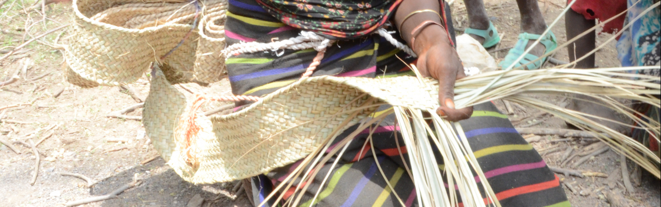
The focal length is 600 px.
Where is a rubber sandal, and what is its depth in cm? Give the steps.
Location: (529, 57)
Opposite edges: (499, 65), (555, 38)
Span in the image = √((555 - 499)² + (65 - 38)²) = 62 px
Physical span ≈ 17.3 cm
Distance = focal length × physical span / span in the image = 600 × 17.3 / 62 = 167.4 cm
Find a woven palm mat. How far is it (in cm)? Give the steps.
Location: (274, 122)
Opposite edges: (155, 147), (436, 91)
Span in the image = √((436 - 155)² + (147 - 91)²) = 287 px
Physical span ≈ 42.6 cm
Distance = focal length × physical span / span in the image = 600 × 42.6 / 287 = 89.1 cm
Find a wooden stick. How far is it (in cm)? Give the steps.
Location: (558, 132)
Opposite edges: (516, 129), (609, 136)
Span in the image = √((609 - 516)² + (136 - 129)²) = 93 px
Physical span ≈ 22.7 cm
Distance = focal length × physical span / span in the image = 600 × 22.7 / 93 = 146.5 cm
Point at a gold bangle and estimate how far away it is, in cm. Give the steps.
Location: (416, 12)
Opposite edges: (399, 24), (437, 12)
Span in the image = √((437 - 399)² + (24 - 12)²) = 40 px
Physical span ≈ 6.6 cm
Distance = focal length × physical span / span in the image = 600 × 6.6 / 40 = 99.0 cm
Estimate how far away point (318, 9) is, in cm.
96.0
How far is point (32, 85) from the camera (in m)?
1.648
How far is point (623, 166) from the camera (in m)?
1.337
